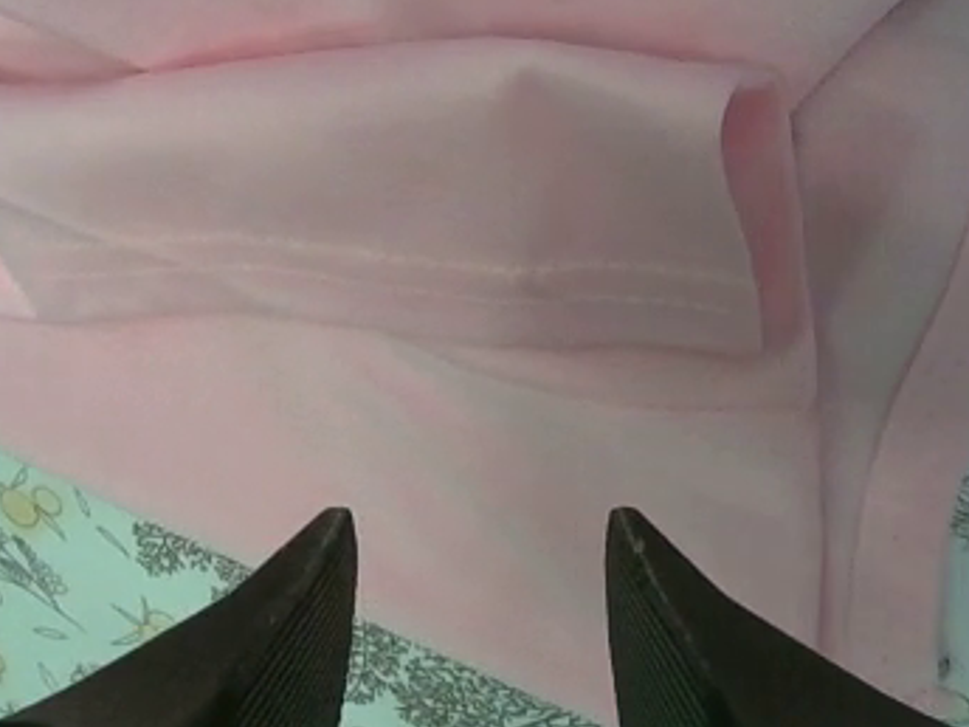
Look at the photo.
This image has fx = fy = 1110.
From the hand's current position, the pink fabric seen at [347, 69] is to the left.
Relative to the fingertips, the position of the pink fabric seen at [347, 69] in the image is higher.
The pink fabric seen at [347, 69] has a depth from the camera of 7 in.
